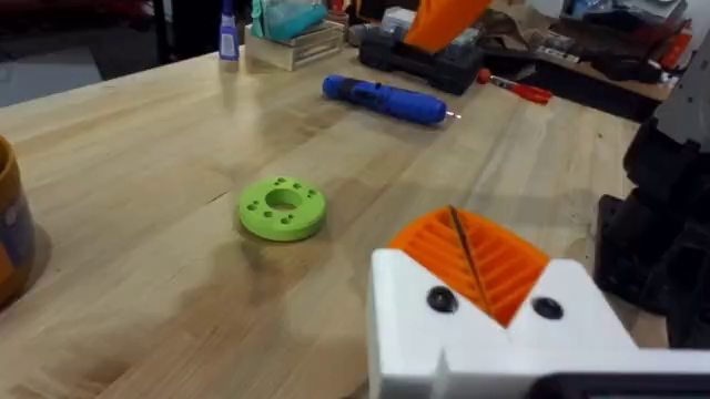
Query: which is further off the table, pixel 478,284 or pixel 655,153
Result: pixel 478,284
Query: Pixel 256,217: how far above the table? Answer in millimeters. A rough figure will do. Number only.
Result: 20
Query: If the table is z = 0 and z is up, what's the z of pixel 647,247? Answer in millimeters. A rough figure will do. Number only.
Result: 38
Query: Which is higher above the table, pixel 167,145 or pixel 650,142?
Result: pixel 650,142
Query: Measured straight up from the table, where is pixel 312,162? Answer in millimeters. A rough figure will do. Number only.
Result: 0
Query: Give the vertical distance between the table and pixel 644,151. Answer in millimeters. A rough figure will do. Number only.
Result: 131
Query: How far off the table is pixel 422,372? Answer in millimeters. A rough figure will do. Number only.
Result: 214
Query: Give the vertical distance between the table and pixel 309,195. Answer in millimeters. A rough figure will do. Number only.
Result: 21
